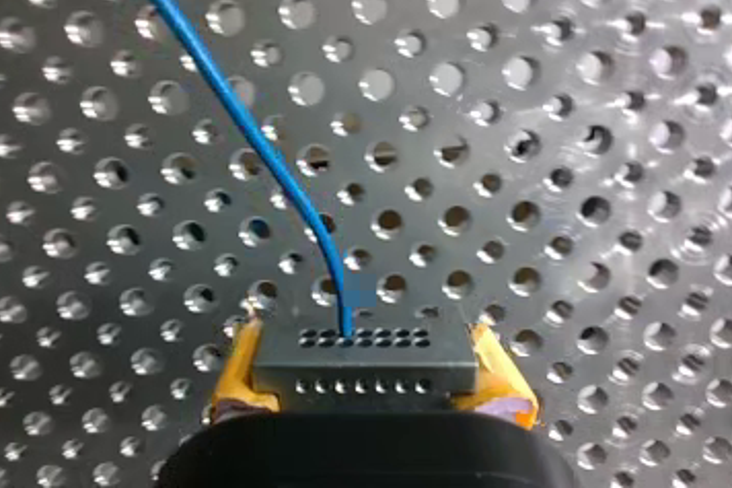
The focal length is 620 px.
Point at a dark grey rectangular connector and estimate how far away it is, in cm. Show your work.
Location: (395, 369)
Edges: (253, 366), (476, 366)
Size in pixels = 476 - 253 = 223 px
Actual size ≈ 4.2 cm
Depth = focal length × actual size / size in pixels = 620 × 4.2 / 223 = 11.7 cm
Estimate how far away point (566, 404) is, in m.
0.198
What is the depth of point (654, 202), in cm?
18.4
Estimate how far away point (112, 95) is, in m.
0.179
